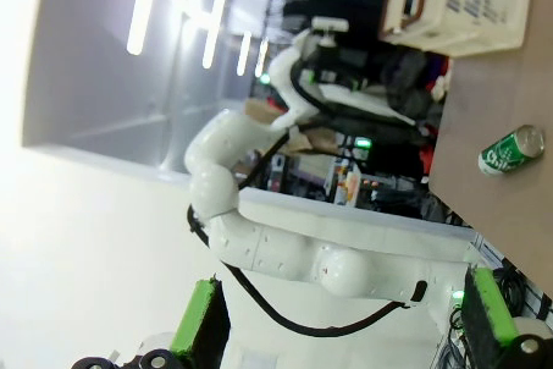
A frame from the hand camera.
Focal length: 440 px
Question: How wide does the hand have to open to take the can located at [521, 146]? (in mm) A rough figure will do. Spell it out.
Answer: forty-seven millimetres

Question: Depth estimate for the can located at [521, 146], please. (in mm) A rough figure will do. Spell it out.
Answer: five hundred ninety-five millimetres

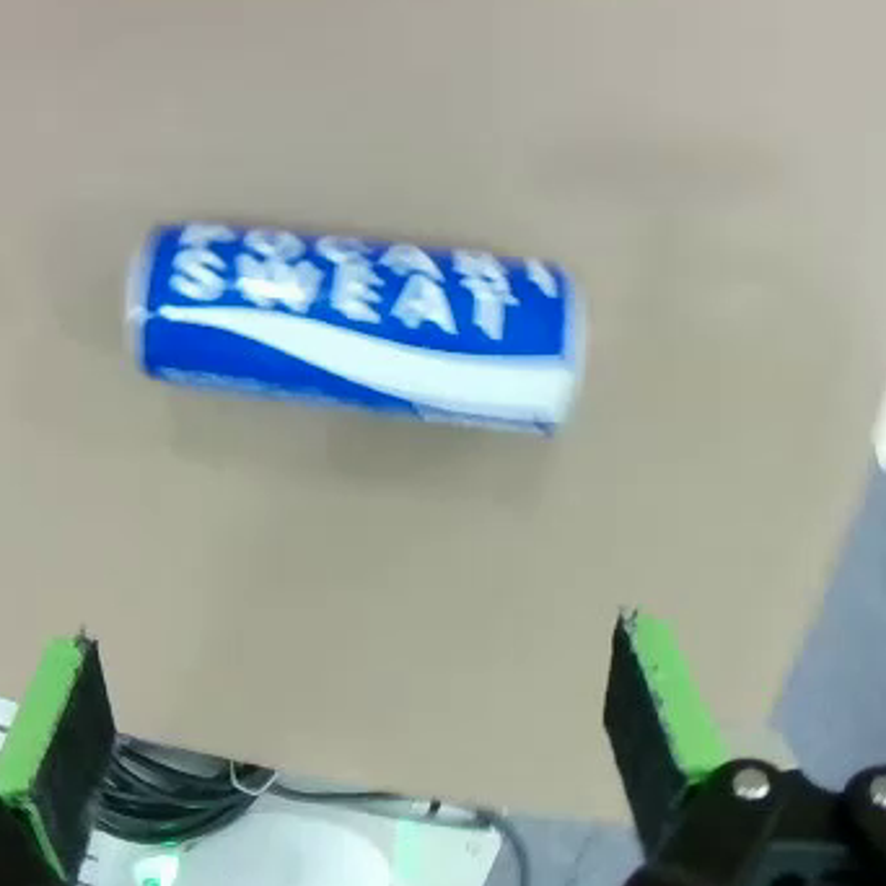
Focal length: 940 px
Question: How wide does the hand have to open to take the blue can located at [467, 338]? (in mm) A rough figure will do. Spell it out.
Answer: forty-nine millimetres

Question: Depth estimate for the blue can located at [467, 338], please. (in mm) A rough figure will do. Spell it out.
Answer: two hundred sixty-two millimetres

